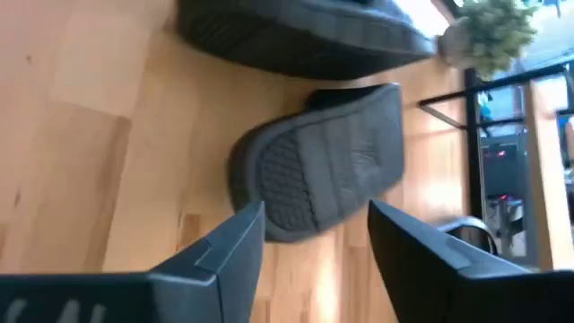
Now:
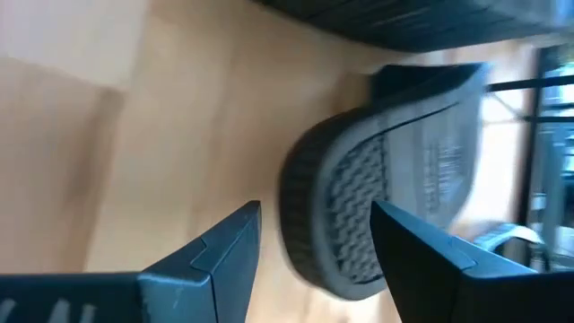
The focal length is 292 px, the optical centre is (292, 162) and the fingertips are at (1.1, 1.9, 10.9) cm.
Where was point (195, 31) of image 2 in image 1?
[176, 78]
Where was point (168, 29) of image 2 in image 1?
[157, 77]
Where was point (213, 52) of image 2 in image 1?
[188, 90]
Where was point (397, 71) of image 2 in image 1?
[327, 94]
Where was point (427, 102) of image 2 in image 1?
[328, 111]
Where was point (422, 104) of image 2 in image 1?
[324, 113]
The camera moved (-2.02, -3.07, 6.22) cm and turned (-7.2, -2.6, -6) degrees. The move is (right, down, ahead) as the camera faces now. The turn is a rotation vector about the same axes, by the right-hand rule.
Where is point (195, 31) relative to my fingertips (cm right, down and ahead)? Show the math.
In image 1: (176, 78)
Lens distortion: small
Corrected for the turn = (176, 78) rotated by (7.2, 2.6, 6) degrees = (198, 27)
Disparity in y = 27 - 31 = -4 px, too small to triangulate
Depth ≈ 13.1 cm
Right of the camera = (x - centre x) * depth / focal length = (195 - 292) * 13.1 / 292 = -4.4 cm
Down from the camera = (y - centre y) * depth / focal length = (31 - 162) * 13.1 / 292 = -5.9 cm
From the fingertips = (right, down, depth) - fingertips = (-4.4, -5.9, 13.1) - (1.1, 1.9, 10.9) = (-5.5, -7.8, 2.2) cm
Between the fingers? no
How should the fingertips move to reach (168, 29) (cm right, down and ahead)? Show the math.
In image 1: (157, 77)
Lens distortion: small
Corrected for the turn = (157, 77) rotated by (7.2, 2.6, 6) degrees = (178, 24)
Disparity in x = 178 - 168 = 10 px
Pixels from centre = 178 - 292 = -114 px
Depth = (focal length * move right - pixels from centre * move ahead) / disparity = (292 * (-2.02) - (-114) * 6.22) / 10 = (-589.84 - (-709.08)) / 10 = 119.24 / 10 = 11.9 cm
Right of the camera = (x - centre x) * depth / focal length = (168 - 292) * 11.9 / 292 = -5.1 cm
Down from the camera = (y - centre y) * depth / focal length = (29 - 162) * 11.9 / 292 = -5.4 cm
From the fingertips = (right, down, depth) - fingertips = (-5.1, -5.4, 11.9) - (1.1, 1.9, 10.9) = (-6.2, -7.3, 1.0) cm
Between the fingers? no
